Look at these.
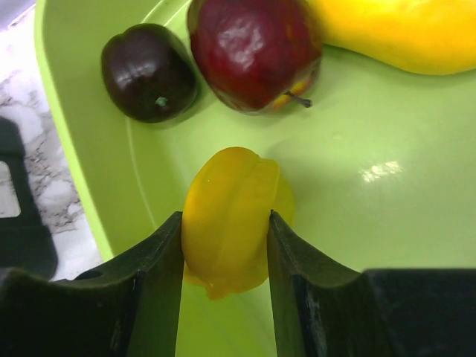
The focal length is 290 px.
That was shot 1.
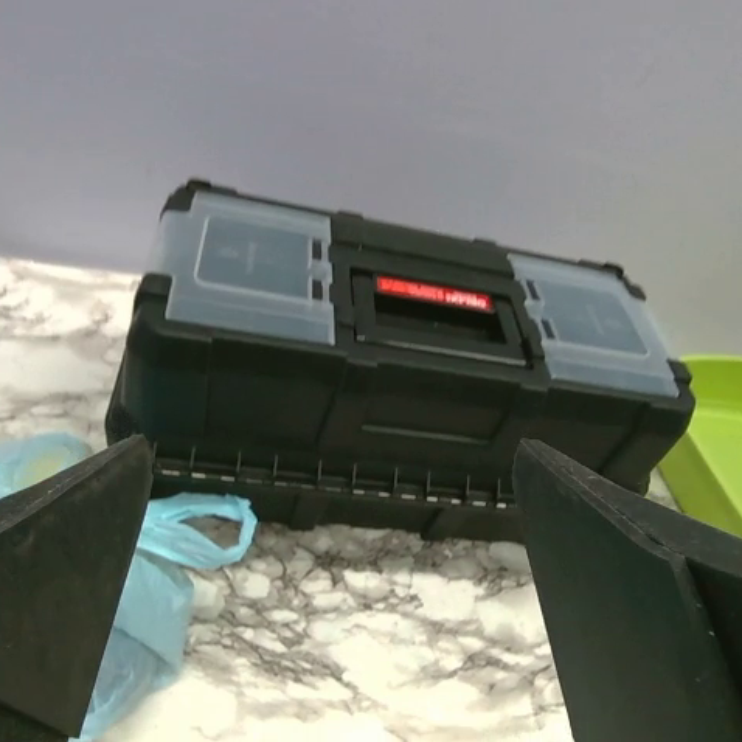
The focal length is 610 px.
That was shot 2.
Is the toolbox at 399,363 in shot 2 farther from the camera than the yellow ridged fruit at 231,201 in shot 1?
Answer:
Yes.
